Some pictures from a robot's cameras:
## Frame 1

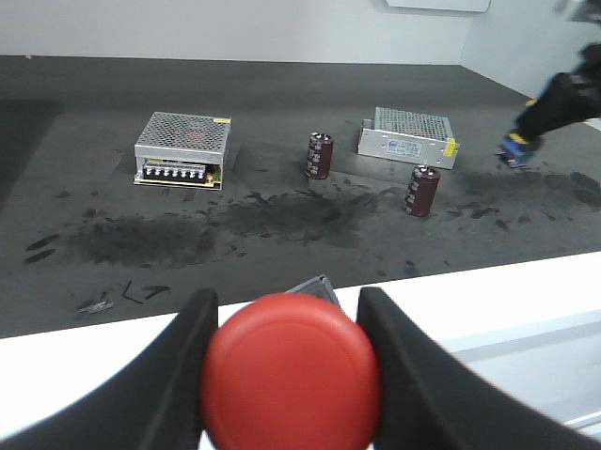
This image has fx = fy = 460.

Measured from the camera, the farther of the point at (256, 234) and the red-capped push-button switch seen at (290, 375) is the point at (256, 234).
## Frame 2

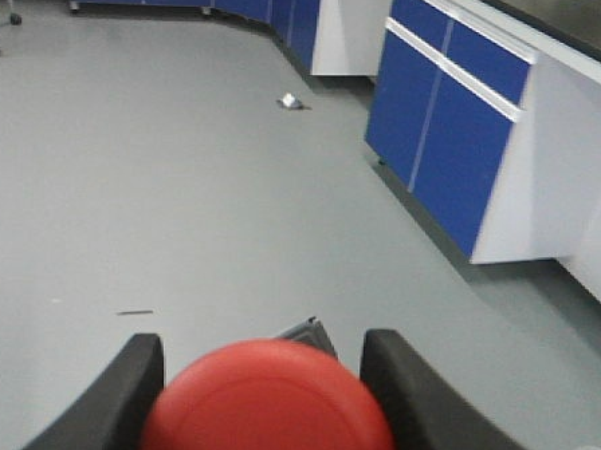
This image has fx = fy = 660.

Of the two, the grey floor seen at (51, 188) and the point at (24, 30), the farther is the point at (24, 30).
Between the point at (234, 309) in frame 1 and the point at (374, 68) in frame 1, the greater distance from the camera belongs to the point at (374, 68) in frame 1.
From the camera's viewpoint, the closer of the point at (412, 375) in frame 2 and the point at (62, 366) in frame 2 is the point at (412, 375) in frame 2.
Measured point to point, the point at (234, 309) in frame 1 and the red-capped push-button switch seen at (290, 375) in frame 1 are 249 mm apart.
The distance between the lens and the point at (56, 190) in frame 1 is 483 mm.
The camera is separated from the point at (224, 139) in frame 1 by 547 mm.
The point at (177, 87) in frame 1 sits 800 mm from the camera.
